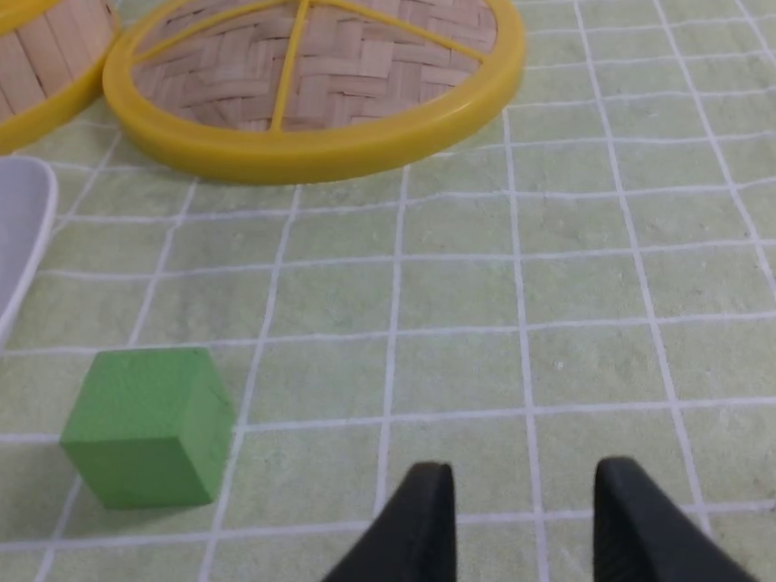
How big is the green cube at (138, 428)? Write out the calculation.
Real size ~ 5.1 cm
Edges: (63, 432), (232, 425)
Size in pixels = sqrt((232 - 63)**2 + (432 - 425)**2) = 169 px
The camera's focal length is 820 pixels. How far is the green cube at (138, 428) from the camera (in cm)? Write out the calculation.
Depth = focal length * real size / size in pixels = 820 * 5.1 / 169 = 24.7 cm
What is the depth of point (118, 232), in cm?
35.7
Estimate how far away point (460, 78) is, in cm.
40.7
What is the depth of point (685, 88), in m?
0.43
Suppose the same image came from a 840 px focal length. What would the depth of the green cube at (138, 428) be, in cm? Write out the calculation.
Depth = focal length * real size / size in pixels = 840 * 5.1 / 169 = 25.3 cm
